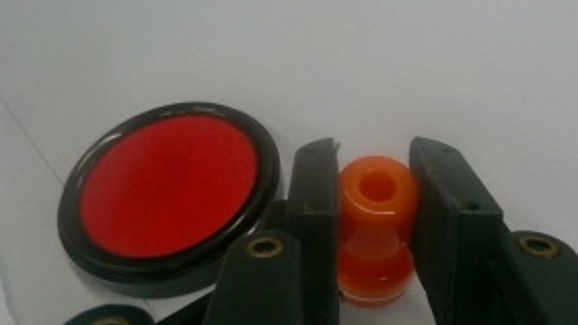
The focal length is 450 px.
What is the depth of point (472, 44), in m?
0.191
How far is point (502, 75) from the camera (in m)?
0.177
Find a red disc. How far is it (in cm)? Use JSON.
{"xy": [169, 182], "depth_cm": 13.9}
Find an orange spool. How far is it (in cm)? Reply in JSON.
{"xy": [367, 260], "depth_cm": 9.3}
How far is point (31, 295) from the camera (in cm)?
13.1
